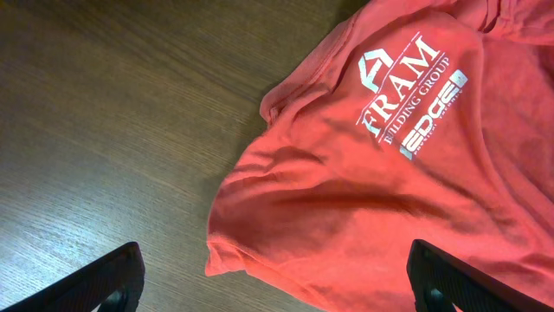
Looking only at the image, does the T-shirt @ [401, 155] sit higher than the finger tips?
yes
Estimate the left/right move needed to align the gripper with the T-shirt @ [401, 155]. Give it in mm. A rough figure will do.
right 114
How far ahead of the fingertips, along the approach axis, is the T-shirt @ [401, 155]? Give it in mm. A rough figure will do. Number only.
161
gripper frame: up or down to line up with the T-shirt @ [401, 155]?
down
